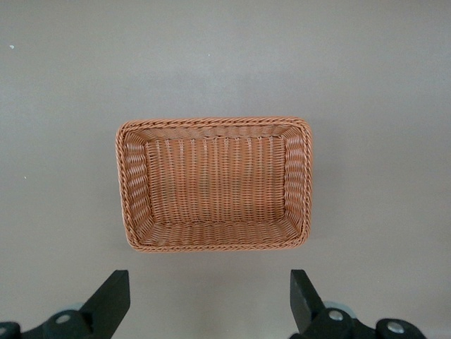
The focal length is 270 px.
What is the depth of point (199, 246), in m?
0.505
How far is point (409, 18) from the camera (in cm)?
49.9
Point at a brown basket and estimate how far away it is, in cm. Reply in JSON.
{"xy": [210, 183], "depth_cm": 54.3}
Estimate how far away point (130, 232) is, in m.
0.498
